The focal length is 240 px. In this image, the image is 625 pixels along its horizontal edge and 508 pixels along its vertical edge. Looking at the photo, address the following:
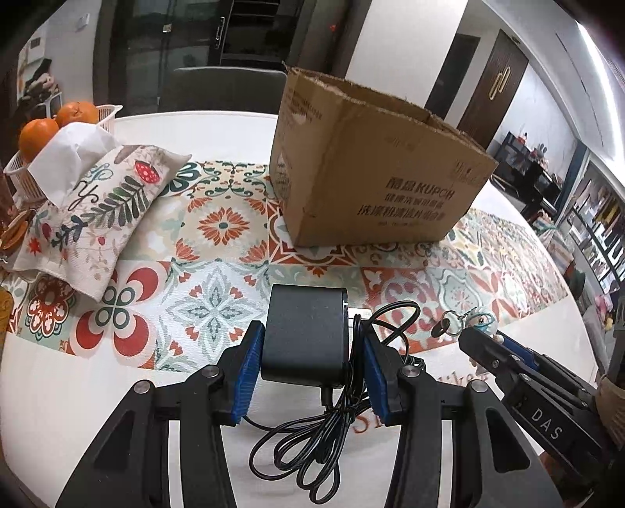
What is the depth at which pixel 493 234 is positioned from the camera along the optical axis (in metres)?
0.413

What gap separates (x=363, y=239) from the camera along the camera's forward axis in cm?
25.8

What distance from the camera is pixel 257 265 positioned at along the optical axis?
0.703 feet

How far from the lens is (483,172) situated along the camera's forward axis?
8.35 inches

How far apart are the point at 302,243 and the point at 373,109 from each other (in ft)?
0.457

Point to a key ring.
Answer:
(449,324)

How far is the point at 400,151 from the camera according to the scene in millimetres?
169

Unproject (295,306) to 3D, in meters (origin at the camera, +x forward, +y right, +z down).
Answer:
(0.113, -0.007, 0.019)

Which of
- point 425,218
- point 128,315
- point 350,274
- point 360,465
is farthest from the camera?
point 425,218

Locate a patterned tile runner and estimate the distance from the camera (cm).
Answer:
[223, 250], 21.5 cm

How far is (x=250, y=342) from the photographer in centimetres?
9.3

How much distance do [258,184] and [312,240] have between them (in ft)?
0.404

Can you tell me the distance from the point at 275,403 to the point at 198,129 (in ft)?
1.572

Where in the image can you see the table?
(59, 391)

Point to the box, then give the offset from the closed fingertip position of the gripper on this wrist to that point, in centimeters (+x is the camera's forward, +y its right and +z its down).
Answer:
(371, 168), offset (4.8, 5.0, -11.3)

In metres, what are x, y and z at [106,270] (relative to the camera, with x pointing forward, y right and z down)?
(0.139, -0.160, 0.004)

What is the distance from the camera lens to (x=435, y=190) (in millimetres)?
219

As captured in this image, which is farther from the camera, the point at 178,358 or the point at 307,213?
the point at 307,213

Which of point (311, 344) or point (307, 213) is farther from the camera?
point (307, 213)

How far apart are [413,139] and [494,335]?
6.44 inches

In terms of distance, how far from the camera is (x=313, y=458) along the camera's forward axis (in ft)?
0.273
